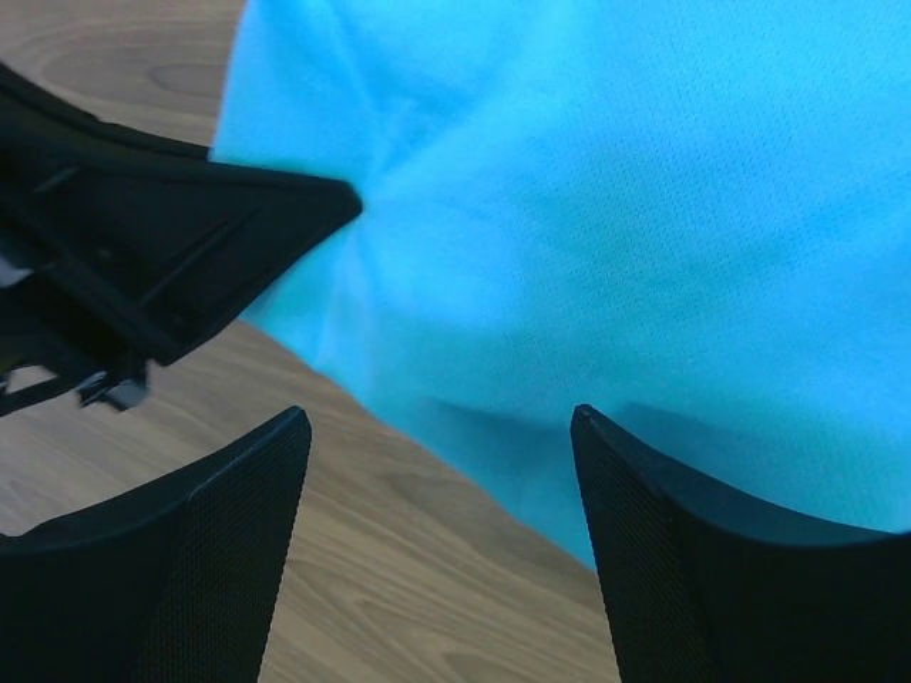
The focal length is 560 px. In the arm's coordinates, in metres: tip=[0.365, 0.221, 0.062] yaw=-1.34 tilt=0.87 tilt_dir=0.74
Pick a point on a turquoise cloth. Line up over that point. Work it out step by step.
Turquoise cloth: at (636, 214)
Going straight down, the gripper lands at: (507, 386)
Error right in the picture ≈ 0.040 m
Error up in the picture ≈ 0.054 m
Picture right, in the arm's axes = (cos(yaw), sin(yaw)) = (cos(-1.34), sin(-1.34)) = (0.229, -0.973)
Picture up, in the arm's axes = (-sin(yaw), cos(yaw)) = (0.973, 0.229)
Move = error right * picture right + error up * picture up = 0.040 * (0.229, -0.973) + 0.054 * (0.973, 0.229) = (0.062, -0.027) m
Goal = tip + move = (0.365, 0.221) + (0.062, -0.027) = (0.427, 0.194) m
Length of the move = sqrt(0.062^2 + (-0.027)^2) = 0.068 m
Lined up before moving (within 0.02 m)? 0.068 >= 0.02, so no
